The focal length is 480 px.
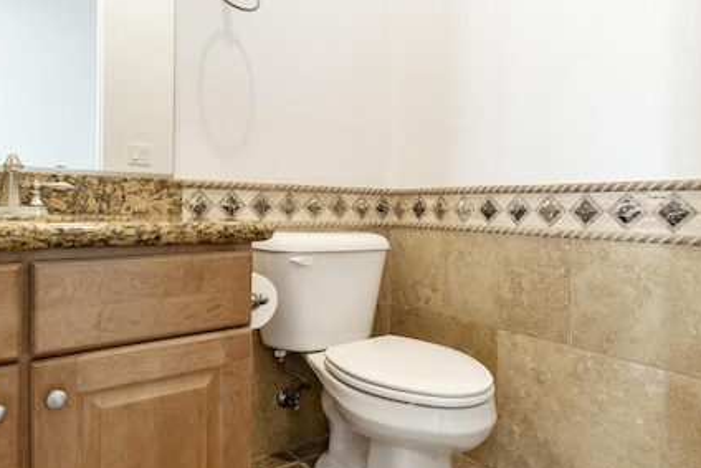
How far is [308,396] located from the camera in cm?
169

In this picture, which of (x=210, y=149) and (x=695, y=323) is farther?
(x=210, y=149)

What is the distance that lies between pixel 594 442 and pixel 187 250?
1.13 meters

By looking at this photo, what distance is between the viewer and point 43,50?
1.28 metres

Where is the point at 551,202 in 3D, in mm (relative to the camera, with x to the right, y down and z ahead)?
(564, -89, 1337)

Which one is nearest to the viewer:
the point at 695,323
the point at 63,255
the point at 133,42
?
the point at 63,255

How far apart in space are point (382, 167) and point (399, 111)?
222 millimetres

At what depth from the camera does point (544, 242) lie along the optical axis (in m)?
1.35

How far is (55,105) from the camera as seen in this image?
128cm

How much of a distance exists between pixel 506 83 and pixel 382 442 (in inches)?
42.7

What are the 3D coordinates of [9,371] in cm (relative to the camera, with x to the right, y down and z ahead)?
(-52, 21, 73)

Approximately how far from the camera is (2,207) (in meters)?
1.15

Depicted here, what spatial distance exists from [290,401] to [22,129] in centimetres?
110

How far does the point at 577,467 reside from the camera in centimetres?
128

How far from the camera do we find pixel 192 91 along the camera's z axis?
55.8 inches

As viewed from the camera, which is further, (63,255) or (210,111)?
(210,111)

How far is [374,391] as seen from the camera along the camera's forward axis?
1.13 meters

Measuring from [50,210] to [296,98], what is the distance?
2.66 ft

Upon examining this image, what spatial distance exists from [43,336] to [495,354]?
1.20 m

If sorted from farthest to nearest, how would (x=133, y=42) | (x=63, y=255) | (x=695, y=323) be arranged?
(x=133, y=42) > (x=695, y=323) > (x=63, y=255)

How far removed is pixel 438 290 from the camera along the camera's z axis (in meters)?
1.67

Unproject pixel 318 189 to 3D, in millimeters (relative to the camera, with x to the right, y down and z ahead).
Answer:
(-113, -157, 1667)

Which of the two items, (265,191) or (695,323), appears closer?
(695,323)
